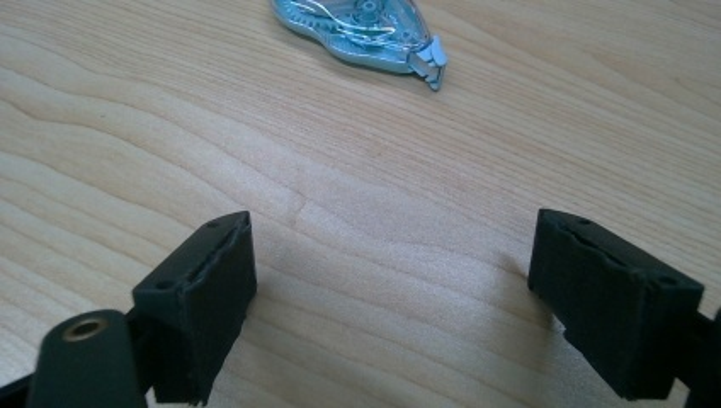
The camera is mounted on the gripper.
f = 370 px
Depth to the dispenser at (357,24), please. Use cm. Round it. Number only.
14
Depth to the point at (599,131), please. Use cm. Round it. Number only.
13
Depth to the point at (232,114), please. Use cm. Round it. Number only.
13
